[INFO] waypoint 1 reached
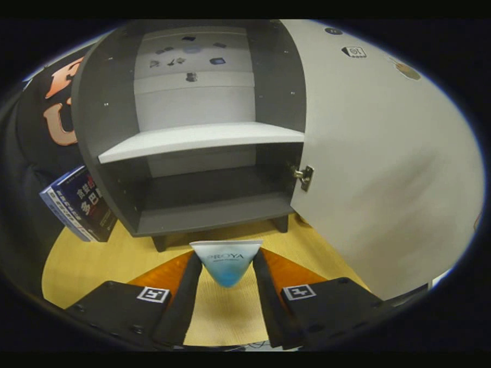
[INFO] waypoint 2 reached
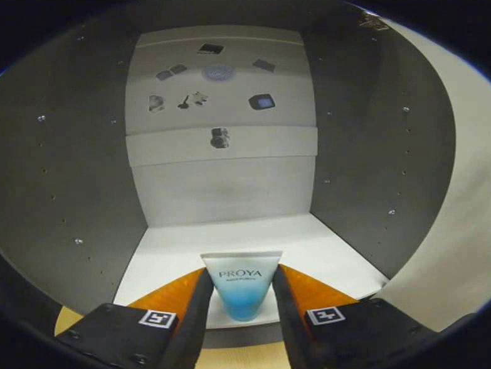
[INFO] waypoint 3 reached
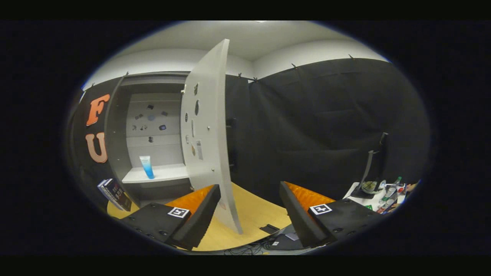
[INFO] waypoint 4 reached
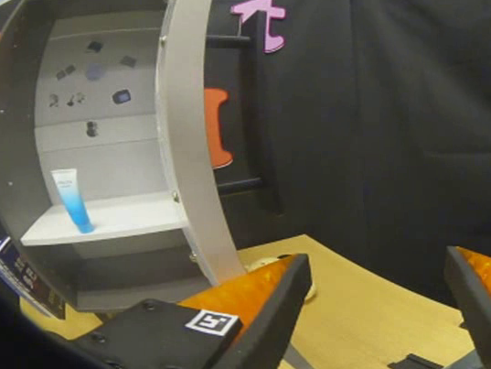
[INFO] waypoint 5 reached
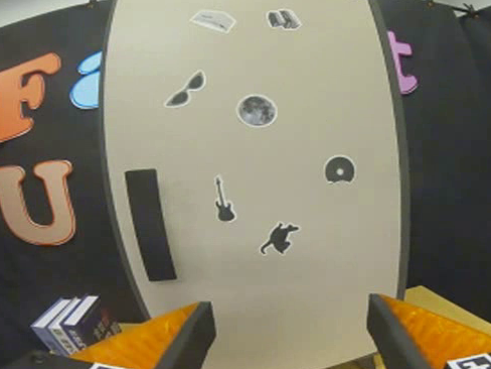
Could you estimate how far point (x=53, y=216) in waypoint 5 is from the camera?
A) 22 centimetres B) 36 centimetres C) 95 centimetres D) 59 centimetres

C)

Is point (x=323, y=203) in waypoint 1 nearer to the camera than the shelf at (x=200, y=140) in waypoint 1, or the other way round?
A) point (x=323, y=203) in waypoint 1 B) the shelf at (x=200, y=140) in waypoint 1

B)

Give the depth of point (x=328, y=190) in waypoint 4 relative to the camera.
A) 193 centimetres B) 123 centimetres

B)

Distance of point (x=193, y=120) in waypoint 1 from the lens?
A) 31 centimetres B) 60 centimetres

B)

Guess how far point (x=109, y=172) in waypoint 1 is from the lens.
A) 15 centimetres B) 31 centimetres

B)

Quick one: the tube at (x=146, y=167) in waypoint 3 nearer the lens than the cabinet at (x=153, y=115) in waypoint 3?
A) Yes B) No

A)

